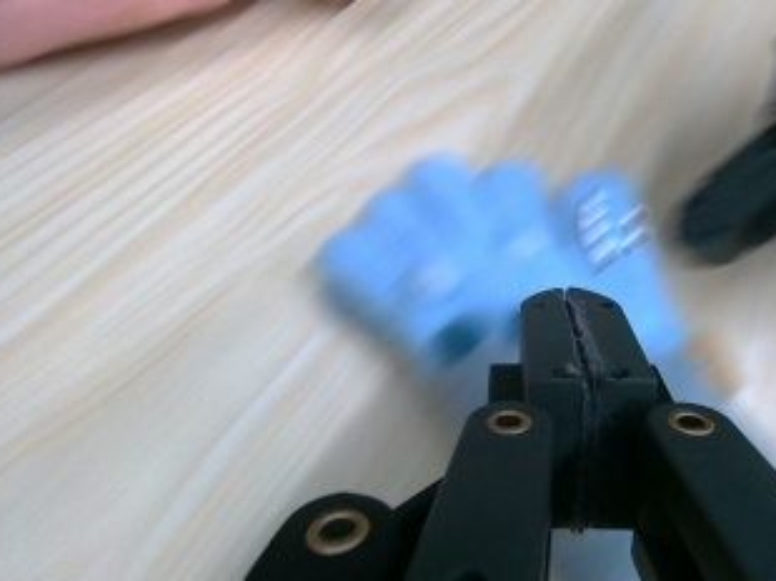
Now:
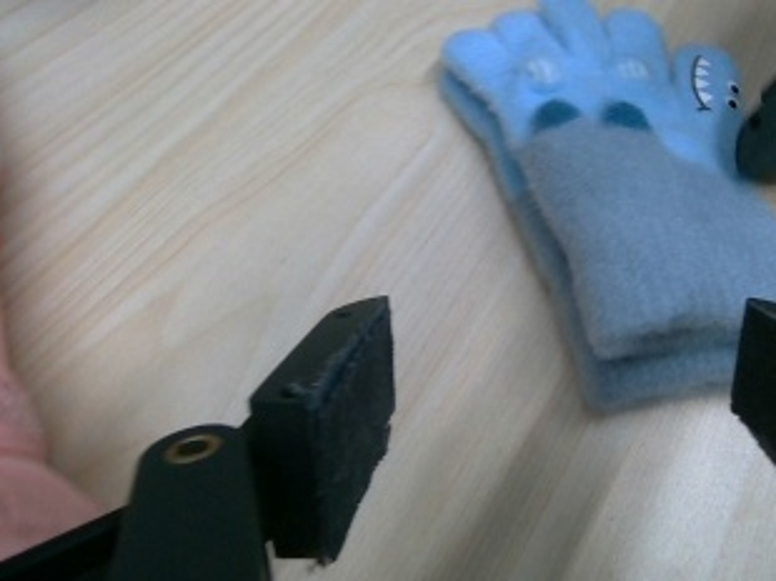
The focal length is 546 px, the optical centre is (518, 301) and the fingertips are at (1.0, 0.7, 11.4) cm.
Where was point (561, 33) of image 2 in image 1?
[444, 214]
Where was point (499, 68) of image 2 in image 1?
[385, 283]
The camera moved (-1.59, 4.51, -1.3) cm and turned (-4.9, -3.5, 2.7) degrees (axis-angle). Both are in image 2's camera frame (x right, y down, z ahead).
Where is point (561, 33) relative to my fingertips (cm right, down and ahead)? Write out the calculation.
Same point in image 1: (444, 214)
Lens distortion: small
Without the rotation = (444, 214) rotated by (4.9, 3.5, -2.7) degrees = (472, 169)
Disparity in y = 169 - 33 = 136 px
Pixels from centre = 169 - 301 = -132 px
Depth = (focal length * move down - pixels from centre * move ahead) / disparity = (546 * 4.51 - (-132) * (-1.3)) / 136 = (2462.46 - 171.6) / 136 = 2290.86 / 136 = 16.8 cm
Right of the camera = (x - centre x) * depth / focal length = (561 - 518) * 16.8 / 546 = 1.3 cm
Down from the camera = (y - centre y) * depth / focal length = (33 - 301) * 16.8 / 546 = -8.2 cm
Offset = (right, down, depth) - fingertips = (1.3, -8.2, 16.8) - (1.0, 0.7, 11.4) = (0.3, -8.9, 5.4) cm
If I closed now, would that point be between the fingertips? no
